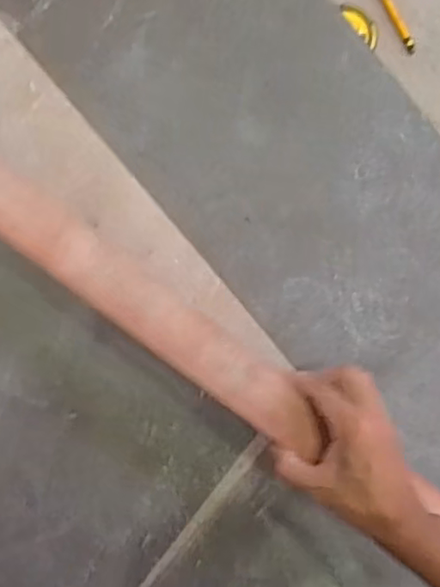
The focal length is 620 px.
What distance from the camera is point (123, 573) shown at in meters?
0.602

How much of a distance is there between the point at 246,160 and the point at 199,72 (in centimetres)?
9.6

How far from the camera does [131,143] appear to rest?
605mm

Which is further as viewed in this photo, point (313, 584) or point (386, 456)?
point (313, 584)

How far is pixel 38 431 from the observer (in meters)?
0.594

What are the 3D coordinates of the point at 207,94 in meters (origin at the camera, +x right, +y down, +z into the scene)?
(-0.012, -0.195, 0.602)

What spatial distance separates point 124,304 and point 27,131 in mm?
197

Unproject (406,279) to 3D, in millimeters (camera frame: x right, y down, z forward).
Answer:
(187, -14, 619)

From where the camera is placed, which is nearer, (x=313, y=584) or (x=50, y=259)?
(x=50, y=259)

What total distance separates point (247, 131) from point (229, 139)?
0.019 m

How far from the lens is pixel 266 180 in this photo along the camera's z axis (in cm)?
61.3

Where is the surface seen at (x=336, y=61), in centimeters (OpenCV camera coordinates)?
(11.4, -22.8, 59.4)

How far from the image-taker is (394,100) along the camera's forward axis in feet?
1.955

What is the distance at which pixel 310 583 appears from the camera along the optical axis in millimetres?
631

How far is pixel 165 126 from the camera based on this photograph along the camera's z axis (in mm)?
605

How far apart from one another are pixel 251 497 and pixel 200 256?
239 millimetres

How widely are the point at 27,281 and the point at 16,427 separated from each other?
13.5cm

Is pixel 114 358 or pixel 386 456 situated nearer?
pixel 386 456

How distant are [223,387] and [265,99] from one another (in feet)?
0.920

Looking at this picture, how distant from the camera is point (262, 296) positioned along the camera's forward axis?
625 millimetres

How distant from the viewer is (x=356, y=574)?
0.633 metres
